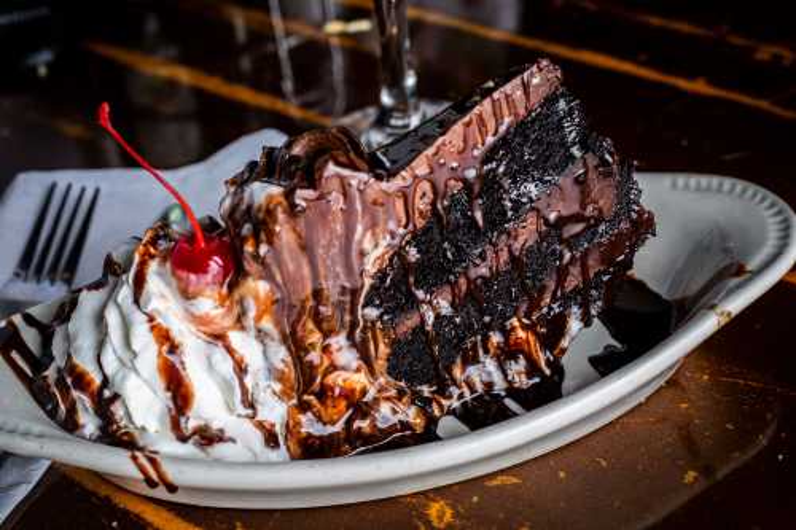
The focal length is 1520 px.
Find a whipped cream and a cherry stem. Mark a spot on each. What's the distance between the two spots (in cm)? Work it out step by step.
Whipped cream: pixel (169, 371), depth: about 46.9 cm
Cherry stem: pixel (152, 172), depth: about 48.6 cm
Offset in the image plane: about 6.3 cm
Depth offset = 48.6 - 46.9 = 1.7 cm
Total distance = sqrt(offset in the image plane^2 + depth offset^2) = sqrt(6.3^2 + 1.7^2) = 6.5 cm
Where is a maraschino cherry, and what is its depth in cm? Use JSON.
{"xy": [187, 250], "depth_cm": 46.6}
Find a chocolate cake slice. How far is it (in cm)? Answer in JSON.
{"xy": [435, 258], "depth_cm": 49.7}
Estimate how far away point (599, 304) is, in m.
0.533
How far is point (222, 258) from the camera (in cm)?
46.9
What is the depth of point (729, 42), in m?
0.767
